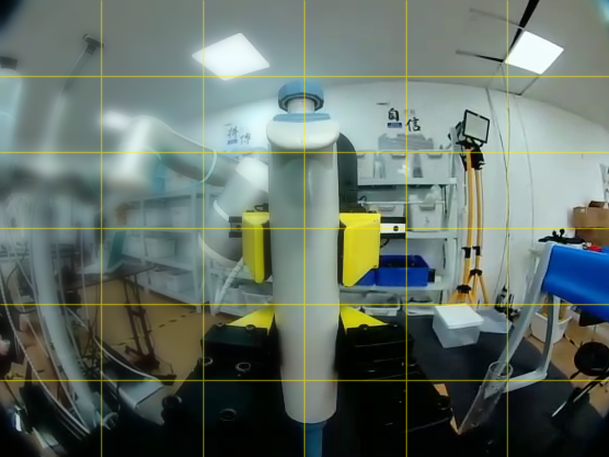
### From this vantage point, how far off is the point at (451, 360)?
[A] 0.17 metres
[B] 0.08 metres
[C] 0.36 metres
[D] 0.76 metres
C

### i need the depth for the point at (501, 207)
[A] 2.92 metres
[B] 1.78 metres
B

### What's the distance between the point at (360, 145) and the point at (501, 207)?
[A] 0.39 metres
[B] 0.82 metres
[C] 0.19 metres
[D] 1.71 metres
D

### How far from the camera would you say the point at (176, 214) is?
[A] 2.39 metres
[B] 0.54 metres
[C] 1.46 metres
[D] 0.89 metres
A

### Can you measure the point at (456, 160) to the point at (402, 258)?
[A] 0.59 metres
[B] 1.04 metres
B

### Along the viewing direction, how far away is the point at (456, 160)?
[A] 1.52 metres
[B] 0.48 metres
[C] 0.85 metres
A

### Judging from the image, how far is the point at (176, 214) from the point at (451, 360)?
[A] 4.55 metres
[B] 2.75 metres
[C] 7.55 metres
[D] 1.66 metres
B

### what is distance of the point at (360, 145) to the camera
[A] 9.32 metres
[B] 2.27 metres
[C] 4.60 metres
B

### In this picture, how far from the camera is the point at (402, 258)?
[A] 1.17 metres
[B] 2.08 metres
B

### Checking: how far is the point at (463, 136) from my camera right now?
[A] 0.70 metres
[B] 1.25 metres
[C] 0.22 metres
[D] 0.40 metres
B

